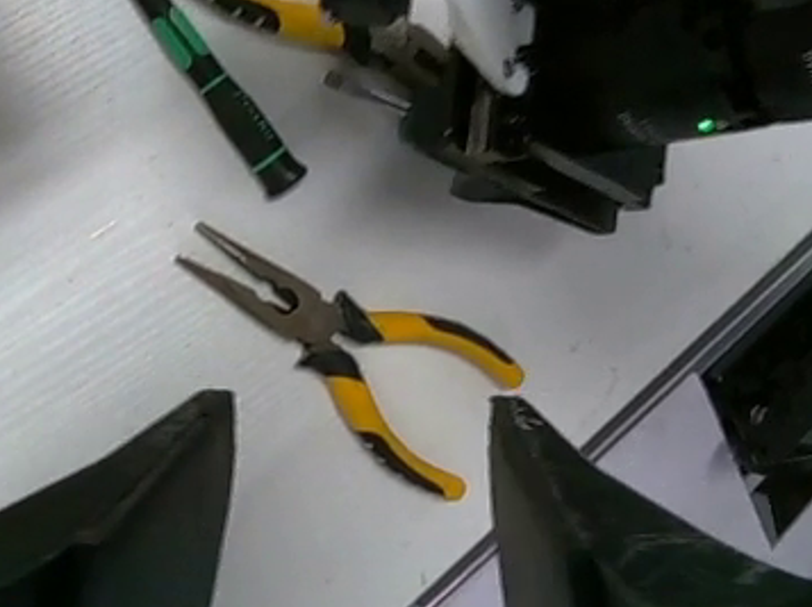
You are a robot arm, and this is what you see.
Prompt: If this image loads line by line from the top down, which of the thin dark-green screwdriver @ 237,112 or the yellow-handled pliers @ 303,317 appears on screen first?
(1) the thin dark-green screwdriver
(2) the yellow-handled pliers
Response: 1

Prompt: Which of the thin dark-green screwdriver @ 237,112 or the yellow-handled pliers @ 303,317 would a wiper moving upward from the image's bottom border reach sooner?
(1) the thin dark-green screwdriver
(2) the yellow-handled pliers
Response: 2

